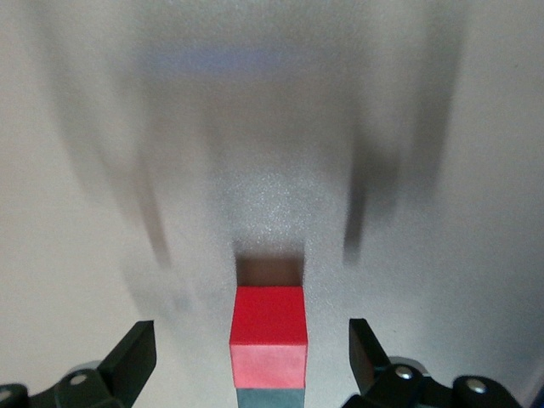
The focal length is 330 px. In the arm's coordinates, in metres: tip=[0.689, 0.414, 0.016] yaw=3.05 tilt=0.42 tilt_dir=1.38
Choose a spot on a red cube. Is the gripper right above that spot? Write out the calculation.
Red cube: at (269, 336)
Where the gripper would land: (252, 325)
Error right in the image ≈ 0.009 m
Error up in the image ≈ 0.008 m, ignoring height (the point only appears below the landing spot because of the viewpoint)
Image right, in the arm's axes = (cos(yaw), sin(yaw)) = (cos(3.05), sin(3.05)) = (-0.996, 0.091)
Image up, in the arm's axes = (-sin(yaw), cos(yaw)) = (-0.091, -0.996)
Move = error right × image right + error up × image up = 0.009 × (-0.996, 0.091) + 0.008 × (-0.091, -0.996) = (-0.010, -0.007) m
Target = tip + move = (0.689, 0.414) + (-0.010, -0.007) = (0.679, 0.407) m
Length of the move = √((-0.010)² + (-0.007)²) = 0.012 m
Lined up (within 0.02 m)? 0.012 < 0.02, so yes
